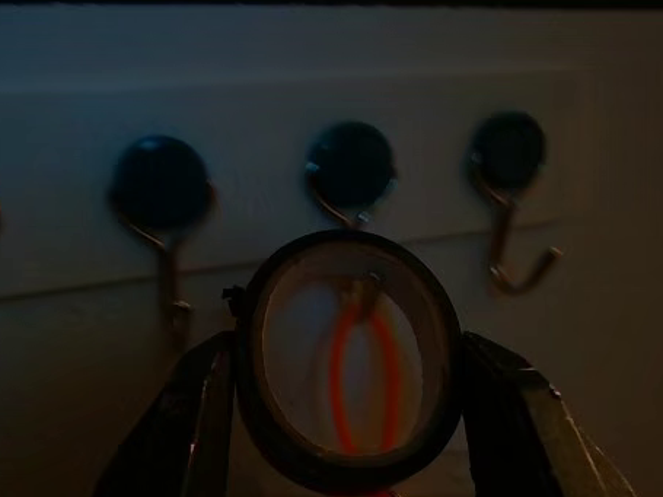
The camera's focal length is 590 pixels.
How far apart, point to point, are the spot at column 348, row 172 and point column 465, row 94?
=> 0.041 metres.
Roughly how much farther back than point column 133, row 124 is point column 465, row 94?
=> 0.031 metres.
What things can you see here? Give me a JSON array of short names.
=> ["metal hooks with dark knobs", "black ring", "orange-red loop", "gripper jaws", "pale strip", "wall"]
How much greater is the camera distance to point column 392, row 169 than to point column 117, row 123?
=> 0.025 metres.
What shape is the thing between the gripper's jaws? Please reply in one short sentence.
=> It is a round ring with an open middle.
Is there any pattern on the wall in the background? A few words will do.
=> No, it looks plain
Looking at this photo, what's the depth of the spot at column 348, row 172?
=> 0.152 metres.
